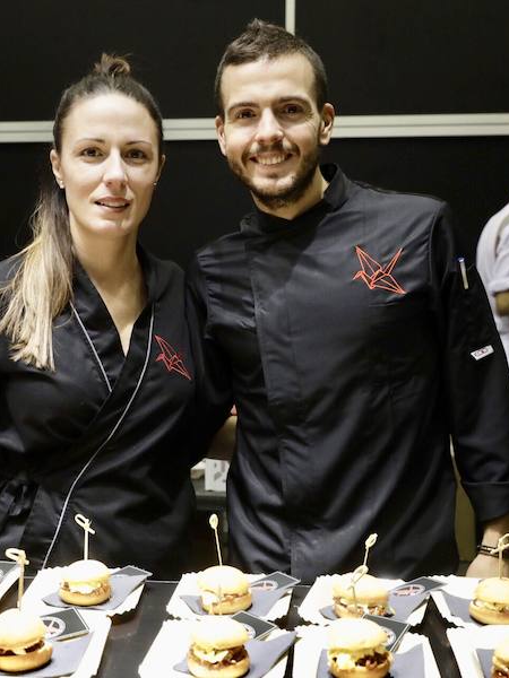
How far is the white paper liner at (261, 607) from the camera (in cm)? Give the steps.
Edges: (171, 595), (289, 595)
Real size ≈ 19.4 cm
Size in the image = 289 − 171 = 118 px
Focal length ≈ 900 px
Distance = focal length × real size ÷ size in the image = 900 × 19.4 ÷ 118 = 148.0 cm
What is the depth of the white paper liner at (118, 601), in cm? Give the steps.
Edges: (25, 593), (142, 591)
Real size ≈ 20.0 cm
Size in the image = √((142 − 25)² + (593 − 591)²) = 117 px
Distance = focal length × real size ÷ size in the image = 900 × 20.0 ÷ 117 = 153.8 cm
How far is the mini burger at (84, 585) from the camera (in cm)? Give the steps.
Edges: (58, 583), (111, 583)
Real size ≈ 8.6 cm
Size in the image = 111 − 58 = 53 px
Distance = focal length × real size ÷ size in the image = 900 × 8.6 ÷ 53 = 146.0 cm
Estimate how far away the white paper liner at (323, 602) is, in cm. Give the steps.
Edges: (305, 595), (430, 597)
Real size ≈ 20.5 cm
Size in the image = √((430 − 305)² + (597 − 595)²) = 125 px
Distance = focal length × real size ÷ size in the image = 900 × 20.5 ÷ 125 = 147.6 cm
